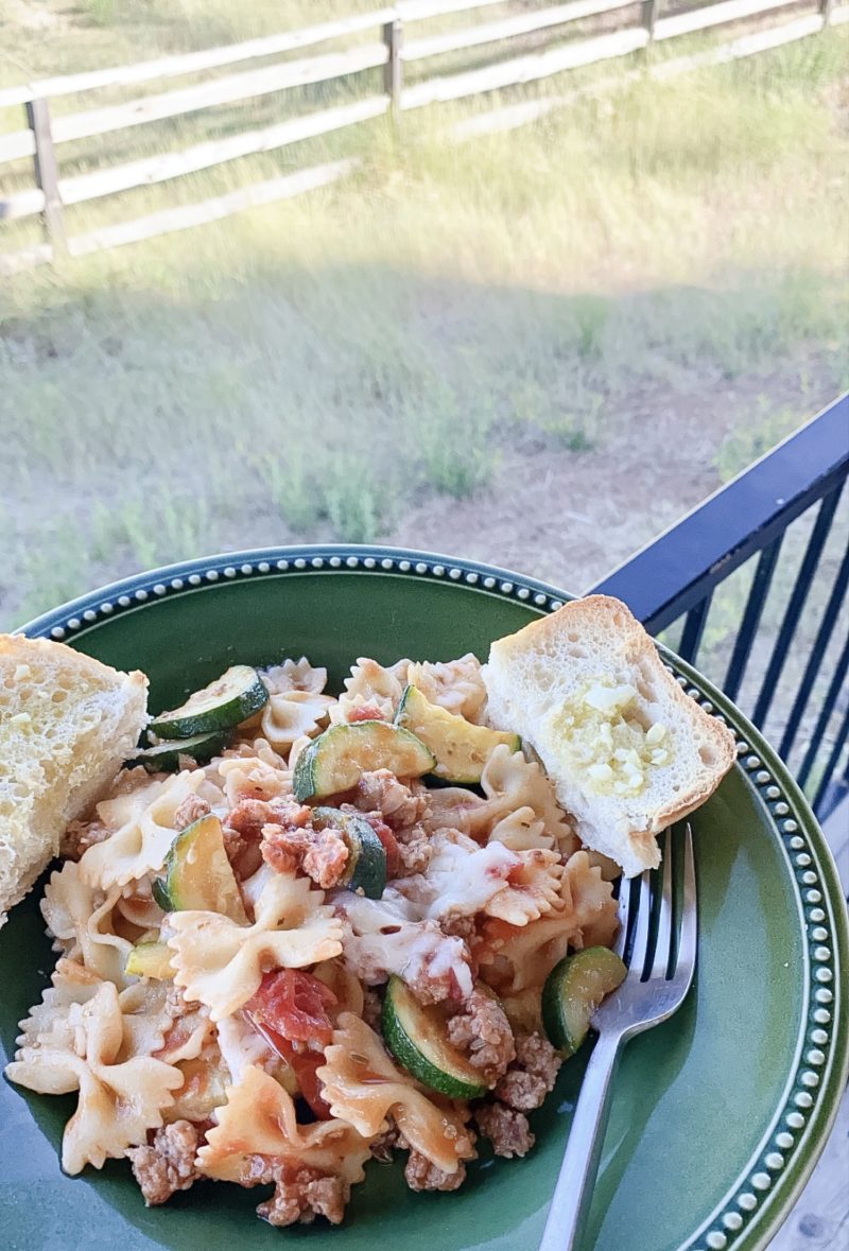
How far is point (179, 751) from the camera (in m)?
0.46
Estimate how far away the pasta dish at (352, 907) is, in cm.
40.5
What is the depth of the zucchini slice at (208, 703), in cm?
46.1
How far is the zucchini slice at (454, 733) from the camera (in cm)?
46.3
